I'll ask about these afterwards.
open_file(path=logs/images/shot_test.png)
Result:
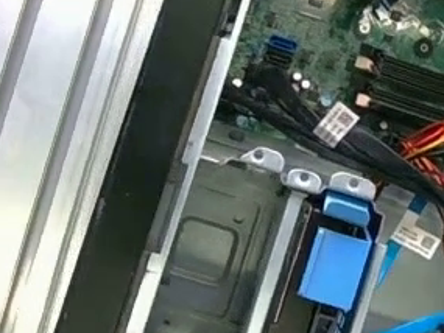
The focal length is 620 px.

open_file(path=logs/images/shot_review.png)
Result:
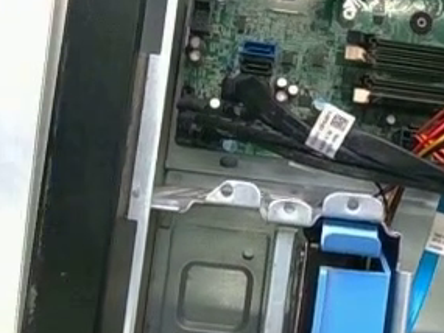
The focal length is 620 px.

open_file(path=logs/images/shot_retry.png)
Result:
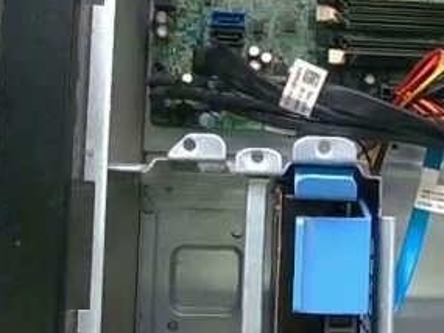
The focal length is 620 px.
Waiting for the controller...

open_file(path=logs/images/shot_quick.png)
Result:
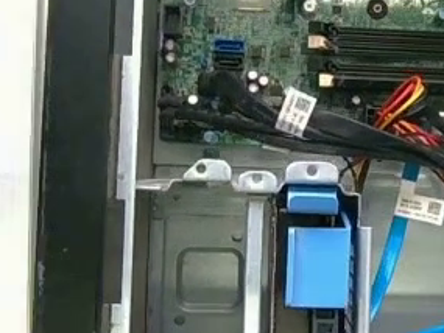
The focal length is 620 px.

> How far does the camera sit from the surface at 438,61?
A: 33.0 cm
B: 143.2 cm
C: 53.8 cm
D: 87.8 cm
A
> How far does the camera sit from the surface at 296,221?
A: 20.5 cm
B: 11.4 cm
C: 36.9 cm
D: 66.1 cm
A
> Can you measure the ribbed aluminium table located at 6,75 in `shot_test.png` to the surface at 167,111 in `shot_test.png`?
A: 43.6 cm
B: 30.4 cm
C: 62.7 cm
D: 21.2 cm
D
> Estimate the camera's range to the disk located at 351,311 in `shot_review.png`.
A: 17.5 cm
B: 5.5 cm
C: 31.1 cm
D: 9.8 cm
A
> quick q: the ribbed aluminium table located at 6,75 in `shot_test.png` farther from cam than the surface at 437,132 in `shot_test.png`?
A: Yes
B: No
A
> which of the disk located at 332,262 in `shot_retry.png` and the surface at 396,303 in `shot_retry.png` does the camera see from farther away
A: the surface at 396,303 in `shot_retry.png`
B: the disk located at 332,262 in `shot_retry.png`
A
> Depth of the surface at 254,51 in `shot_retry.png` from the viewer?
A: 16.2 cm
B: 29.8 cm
B
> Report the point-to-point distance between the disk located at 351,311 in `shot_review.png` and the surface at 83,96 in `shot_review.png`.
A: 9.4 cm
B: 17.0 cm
A
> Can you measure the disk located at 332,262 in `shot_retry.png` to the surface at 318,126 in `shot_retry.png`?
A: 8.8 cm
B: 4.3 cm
A
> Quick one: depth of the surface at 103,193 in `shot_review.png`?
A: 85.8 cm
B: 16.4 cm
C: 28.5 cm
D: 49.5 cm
B
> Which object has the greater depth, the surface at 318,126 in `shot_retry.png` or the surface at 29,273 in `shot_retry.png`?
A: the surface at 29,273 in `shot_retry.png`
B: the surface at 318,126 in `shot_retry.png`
B
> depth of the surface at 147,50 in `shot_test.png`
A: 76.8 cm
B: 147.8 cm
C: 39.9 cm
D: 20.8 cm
D
